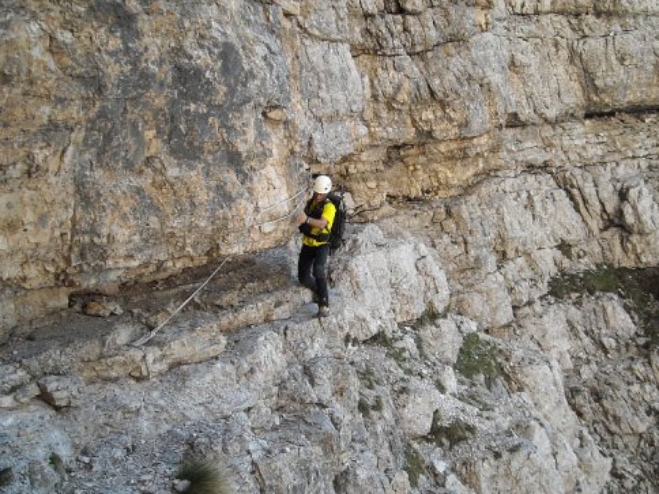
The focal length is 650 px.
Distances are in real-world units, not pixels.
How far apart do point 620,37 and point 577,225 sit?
5602 millimetres

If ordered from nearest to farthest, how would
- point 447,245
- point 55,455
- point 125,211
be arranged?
point 55,455 → point 125,211 → point 447,245

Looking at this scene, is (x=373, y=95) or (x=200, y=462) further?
(x=373, y=95)

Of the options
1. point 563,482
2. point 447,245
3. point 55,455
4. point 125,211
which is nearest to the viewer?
point 55,455

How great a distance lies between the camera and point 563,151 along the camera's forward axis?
62.1 ft

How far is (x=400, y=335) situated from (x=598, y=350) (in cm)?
764

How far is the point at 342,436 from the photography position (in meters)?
9.44

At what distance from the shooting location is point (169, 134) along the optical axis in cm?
923

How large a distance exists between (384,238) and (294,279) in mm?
3219

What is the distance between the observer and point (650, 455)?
16.2 meters

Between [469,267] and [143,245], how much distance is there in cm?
935

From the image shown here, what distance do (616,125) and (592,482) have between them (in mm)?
10484

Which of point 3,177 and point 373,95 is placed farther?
point 373,95

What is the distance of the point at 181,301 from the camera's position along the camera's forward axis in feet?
33.7

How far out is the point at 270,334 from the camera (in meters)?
10.3

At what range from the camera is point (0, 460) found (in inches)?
283

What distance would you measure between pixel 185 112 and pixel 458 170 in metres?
9.15

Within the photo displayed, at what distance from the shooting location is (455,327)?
14424 millimetres

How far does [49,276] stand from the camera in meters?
8.83

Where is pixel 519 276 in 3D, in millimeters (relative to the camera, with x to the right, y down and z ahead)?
(5085, 800, 17398)

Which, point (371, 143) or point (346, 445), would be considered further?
point (371, 143)

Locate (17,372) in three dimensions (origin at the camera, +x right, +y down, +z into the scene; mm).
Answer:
(-3868, 1550, 8206)

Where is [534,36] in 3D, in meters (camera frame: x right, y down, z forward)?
(5.83, -6.00, 18.36)
